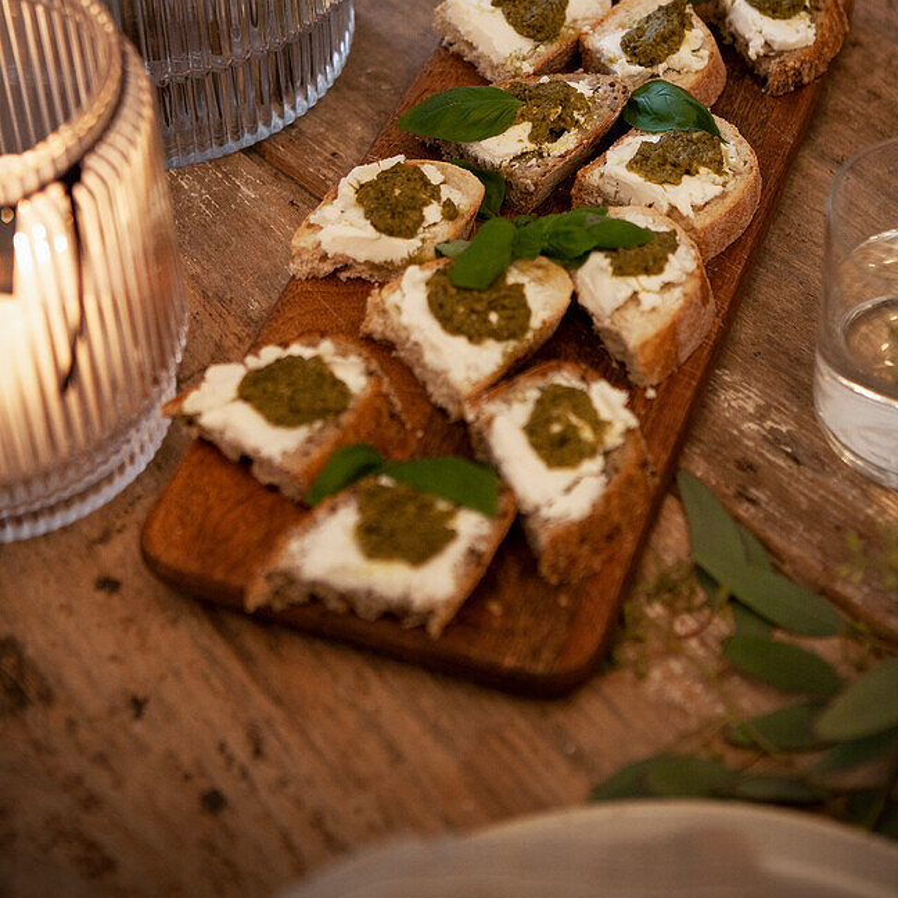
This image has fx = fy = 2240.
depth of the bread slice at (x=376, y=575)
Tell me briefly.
Estimated at 30.9 inches.

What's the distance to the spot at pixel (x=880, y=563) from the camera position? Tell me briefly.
Around 32.8 inches.

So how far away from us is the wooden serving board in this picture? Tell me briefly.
Roughly 31.9 inches from the viewpoint.

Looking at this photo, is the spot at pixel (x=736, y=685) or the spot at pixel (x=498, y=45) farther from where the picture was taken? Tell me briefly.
The spot at pixel (x=498, y=45) is further.

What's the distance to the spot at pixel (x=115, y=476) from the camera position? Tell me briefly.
Approximately 33.6 inches.

